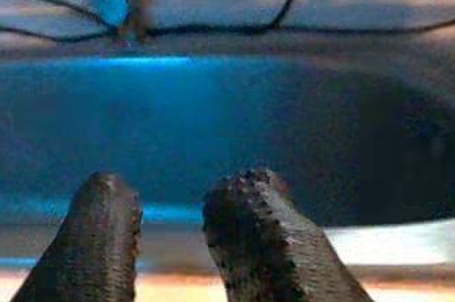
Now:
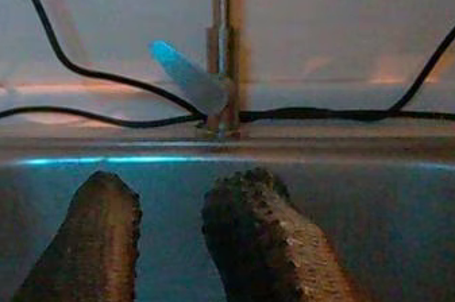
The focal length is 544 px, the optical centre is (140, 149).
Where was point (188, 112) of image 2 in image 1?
[104, 27]
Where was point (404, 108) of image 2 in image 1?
[279, 24]
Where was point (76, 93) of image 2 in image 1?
[12, 15]
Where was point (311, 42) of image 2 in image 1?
out of view
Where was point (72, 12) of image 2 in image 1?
out of view
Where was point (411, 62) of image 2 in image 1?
out of view
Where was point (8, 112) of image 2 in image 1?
out of view
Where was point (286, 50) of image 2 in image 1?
out of view
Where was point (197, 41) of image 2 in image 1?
out of view
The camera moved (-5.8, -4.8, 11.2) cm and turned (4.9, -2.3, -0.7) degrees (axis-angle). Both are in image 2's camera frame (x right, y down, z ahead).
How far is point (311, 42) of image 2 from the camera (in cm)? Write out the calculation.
Match in image 1: out of view, so can't triangulate
Depth by eye ≈ 46.2 cm
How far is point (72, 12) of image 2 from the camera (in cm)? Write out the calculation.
Match in image 1: out of view, so can't triangulate
Depth by eye ≈ 48.0 cm
